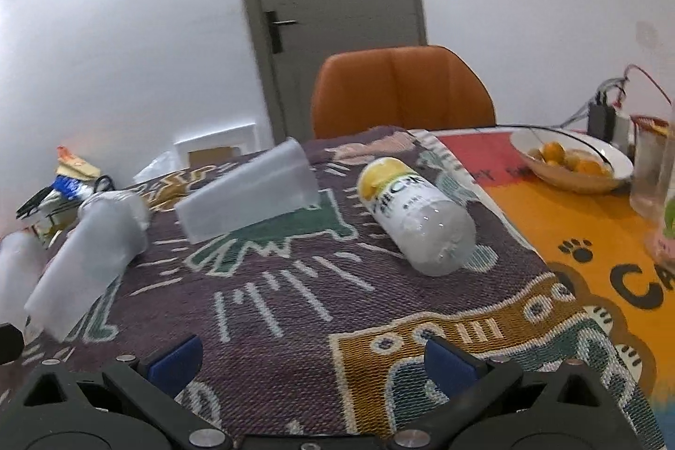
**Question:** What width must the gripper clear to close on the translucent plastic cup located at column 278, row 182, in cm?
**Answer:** Maybe 6.4 centimeters.

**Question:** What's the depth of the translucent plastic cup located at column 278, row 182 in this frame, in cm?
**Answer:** I'd say 36.8 centimeters.

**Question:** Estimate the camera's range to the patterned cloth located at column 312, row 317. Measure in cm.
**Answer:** That's 26.4 centimeters.

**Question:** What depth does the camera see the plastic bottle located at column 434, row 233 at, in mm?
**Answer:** 253 millimeters.

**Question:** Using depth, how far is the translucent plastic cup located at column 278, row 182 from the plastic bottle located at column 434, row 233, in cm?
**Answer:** The distance is about 18.3 centimeters.

